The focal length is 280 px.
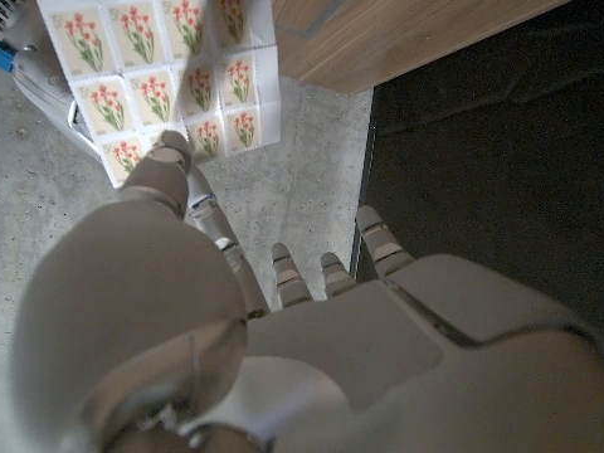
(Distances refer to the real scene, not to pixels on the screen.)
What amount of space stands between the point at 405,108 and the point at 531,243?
15.41 inches

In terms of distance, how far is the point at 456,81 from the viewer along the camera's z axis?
23.01 inches

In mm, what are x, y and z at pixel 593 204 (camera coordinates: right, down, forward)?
(333, -23, 385)

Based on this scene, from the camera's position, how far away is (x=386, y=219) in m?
0.732

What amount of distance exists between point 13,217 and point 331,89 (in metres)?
0.875

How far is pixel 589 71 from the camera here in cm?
40.5

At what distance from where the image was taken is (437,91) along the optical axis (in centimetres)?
62.2

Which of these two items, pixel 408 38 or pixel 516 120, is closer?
pixel 516 120

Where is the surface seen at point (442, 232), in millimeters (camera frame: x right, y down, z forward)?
(256, 11, 574)

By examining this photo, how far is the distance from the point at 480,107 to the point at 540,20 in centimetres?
11.4

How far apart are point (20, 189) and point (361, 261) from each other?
88.2 cm

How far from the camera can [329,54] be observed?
624 millimetres

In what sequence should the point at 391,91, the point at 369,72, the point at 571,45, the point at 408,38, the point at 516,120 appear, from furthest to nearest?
the point at 391,91 > the point at 369,72 > the point at 408,38 > the point at 516,120 > the point at 571,45

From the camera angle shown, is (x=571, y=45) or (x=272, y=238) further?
(x=272, y=238)

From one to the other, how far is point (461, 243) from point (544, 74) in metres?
0.242

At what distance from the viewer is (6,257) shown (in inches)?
22.88

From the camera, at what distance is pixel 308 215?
0.866 m

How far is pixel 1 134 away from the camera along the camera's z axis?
1.791 ft

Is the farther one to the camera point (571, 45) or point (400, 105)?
point (400, 105)

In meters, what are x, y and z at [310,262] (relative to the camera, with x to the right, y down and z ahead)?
(0.019, 0.105, 0.892)

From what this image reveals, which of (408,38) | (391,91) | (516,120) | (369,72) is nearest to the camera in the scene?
(516,120)

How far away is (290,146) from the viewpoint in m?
0.811

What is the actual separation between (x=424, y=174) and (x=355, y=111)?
33.3 cm
